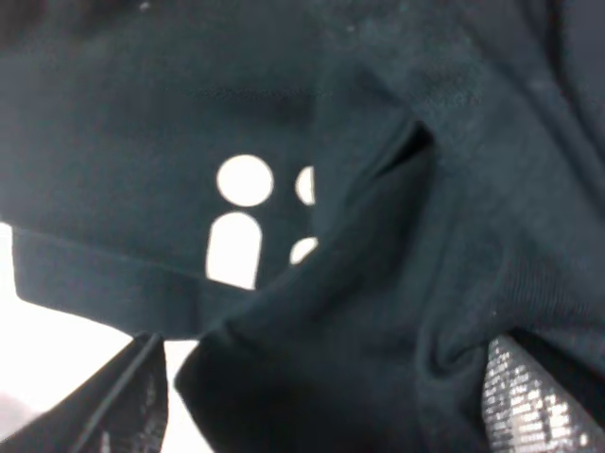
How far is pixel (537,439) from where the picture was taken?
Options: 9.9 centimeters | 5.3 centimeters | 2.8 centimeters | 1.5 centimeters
9.9 centimeters
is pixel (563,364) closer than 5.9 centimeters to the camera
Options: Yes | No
No
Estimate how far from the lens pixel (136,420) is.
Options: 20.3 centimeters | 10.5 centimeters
10.5 centimeters
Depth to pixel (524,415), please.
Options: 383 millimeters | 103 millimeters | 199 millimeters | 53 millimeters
103 millimeters
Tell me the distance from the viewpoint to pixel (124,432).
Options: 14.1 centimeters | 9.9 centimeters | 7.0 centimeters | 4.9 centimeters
9.9 centimeters
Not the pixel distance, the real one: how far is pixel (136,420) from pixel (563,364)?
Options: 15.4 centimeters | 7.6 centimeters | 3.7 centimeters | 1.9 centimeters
7.6 centimeters
